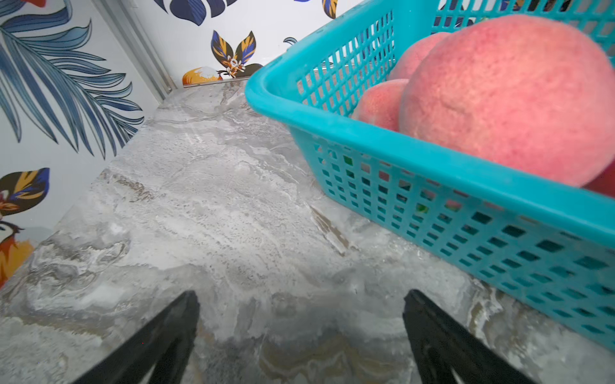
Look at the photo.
Q1. To get my fingers lined up with the big pink peach at (505, 96), which way and how far do I move sideways (centimeters)? Just the number. Count right as positive.
A1. 7

Q2. Tool frame: the big pink peach at (505, 96)'s up/down offset from the tool axis (centimeters)? Just the number. Positive means up.
A2. 8

